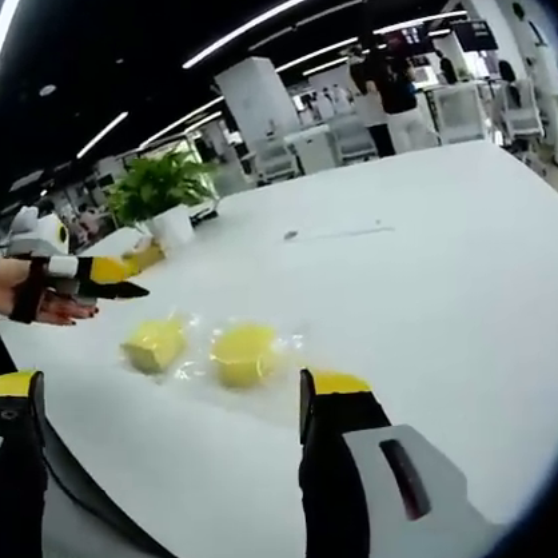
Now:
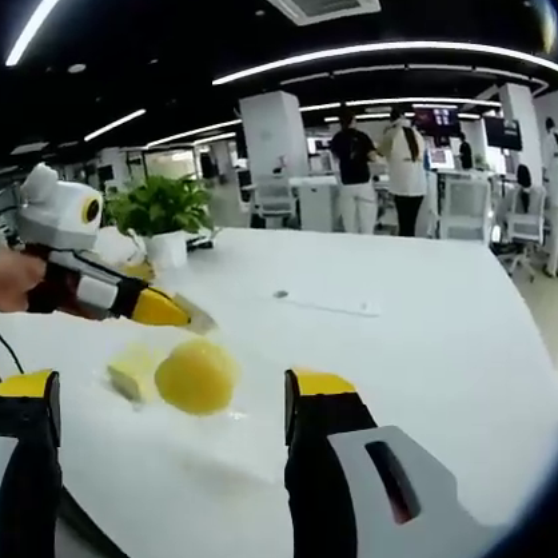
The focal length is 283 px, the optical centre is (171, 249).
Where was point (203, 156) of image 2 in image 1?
[198, 142]
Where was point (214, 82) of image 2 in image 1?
[184, 66]
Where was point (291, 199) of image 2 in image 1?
[290, 156]
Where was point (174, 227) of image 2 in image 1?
[170, 203]
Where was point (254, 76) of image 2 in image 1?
[221, 50]
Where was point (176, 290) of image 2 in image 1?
[187, 262]
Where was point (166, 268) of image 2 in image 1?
[174, 246]
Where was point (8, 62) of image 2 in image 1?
out of view
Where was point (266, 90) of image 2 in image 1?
[237, 60]
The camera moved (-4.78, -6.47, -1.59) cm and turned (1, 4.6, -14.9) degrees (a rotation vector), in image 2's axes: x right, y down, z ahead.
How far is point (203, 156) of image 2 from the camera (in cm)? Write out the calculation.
Same point in image 1: (198, 142)
Lens distortion: too large to triangulate
Depth: about 570.9 cm
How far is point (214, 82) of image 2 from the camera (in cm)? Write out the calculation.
Same point in image 1: (184, 66)
Lens distortion: too large to triangulate
Depth: about 403.9 cm
